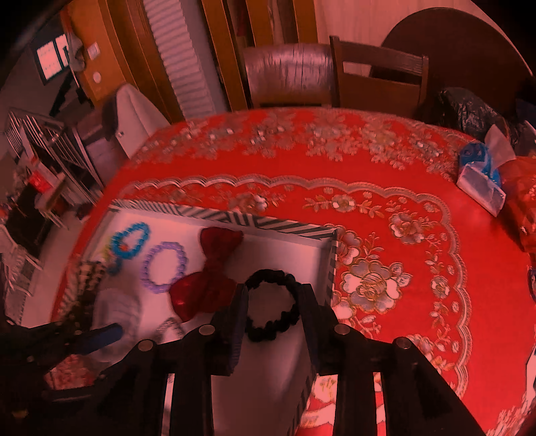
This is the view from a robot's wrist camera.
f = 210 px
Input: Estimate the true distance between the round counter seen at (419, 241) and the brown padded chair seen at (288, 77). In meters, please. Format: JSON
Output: {"estimate_m": 0.774}
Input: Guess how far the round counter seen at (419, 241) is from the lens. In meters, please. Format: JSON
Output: {"estimate_m": 0.196}
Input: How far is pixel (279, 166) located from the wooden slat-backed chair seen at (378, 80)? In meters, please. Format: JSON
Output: {"estimate_m": 0.632}
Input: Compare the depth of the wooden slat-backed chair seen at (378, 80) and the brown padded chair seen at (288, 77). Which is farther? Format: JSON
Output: {"estimate": "brown padded chair"}
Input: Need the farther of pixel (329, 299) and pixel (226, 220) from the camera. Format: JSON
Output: {"estimate": "pixel (226, 220)"}
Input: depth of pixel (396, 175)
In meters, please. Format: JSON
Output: {"estimate_m": 0.254}
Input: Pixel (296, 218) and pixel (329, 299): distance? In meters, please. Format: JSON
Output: {"estimate_m": 0.113}
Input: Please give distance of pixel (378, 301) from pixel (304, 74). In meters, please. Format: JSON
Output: {"estimate_m": 0.810}
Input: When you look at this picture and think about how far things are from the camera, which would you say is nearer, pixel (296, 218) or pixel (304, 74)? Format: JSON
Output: {"estimate": "pixel (296, 218)"}
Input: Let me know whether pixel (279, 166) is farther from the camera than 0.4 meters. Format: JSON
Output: {"estimate": false}
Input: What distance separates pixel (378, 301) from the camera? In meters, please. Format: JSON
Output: {"estimate_m": 0.173}
